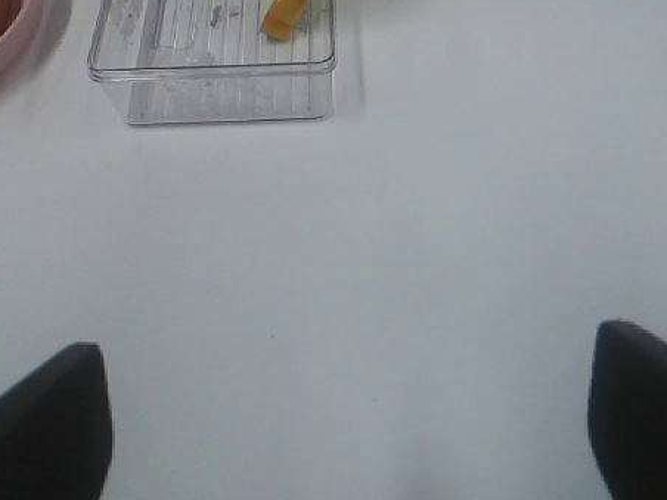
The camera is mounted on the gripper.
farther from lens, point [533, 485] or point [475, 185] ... point [475, 185]
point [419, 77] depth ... 44.1 centimetres
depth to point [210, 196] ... 40.1 centimetres
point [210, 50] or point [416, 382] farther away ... point [210, 50]
